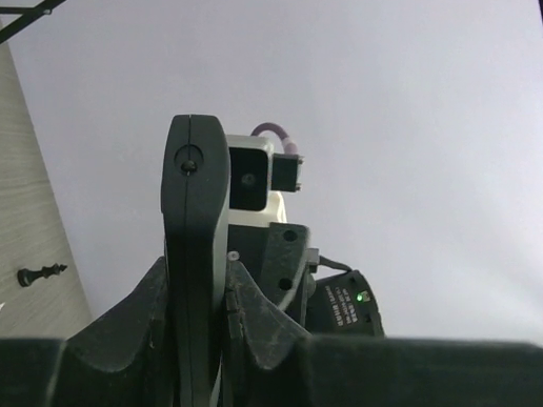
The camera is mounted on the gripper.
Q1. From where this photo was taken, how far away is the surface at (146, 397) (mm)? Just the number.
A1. 63

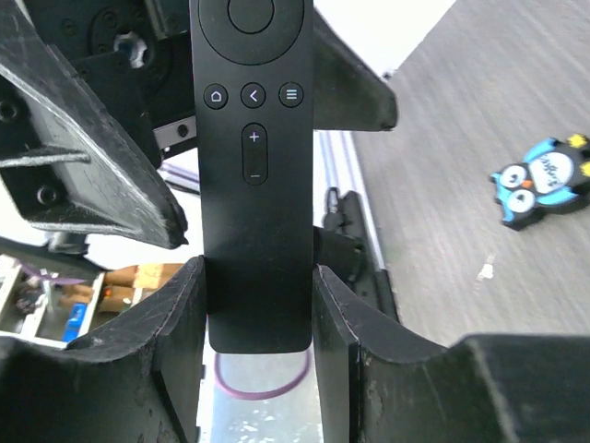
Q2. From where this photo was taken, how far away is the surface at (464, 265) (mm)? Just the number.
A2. 352

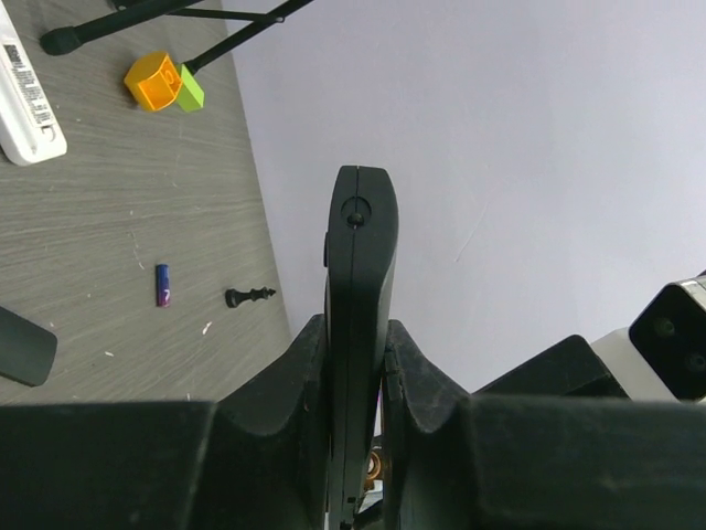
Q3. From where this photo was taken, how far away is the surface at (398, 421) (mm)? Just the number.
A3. 68

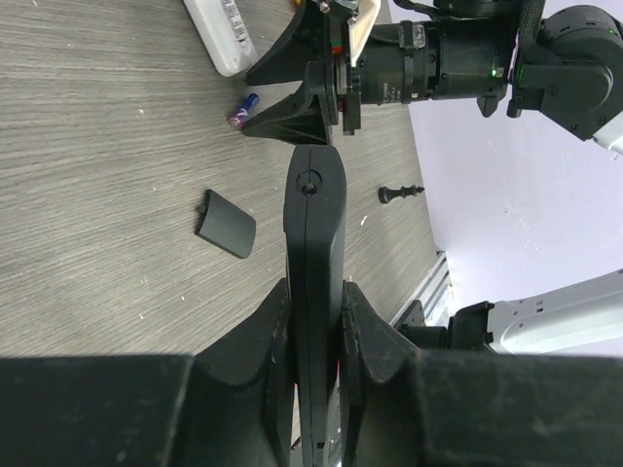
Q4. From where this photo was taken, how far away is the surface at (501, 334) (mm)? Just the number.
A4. 490

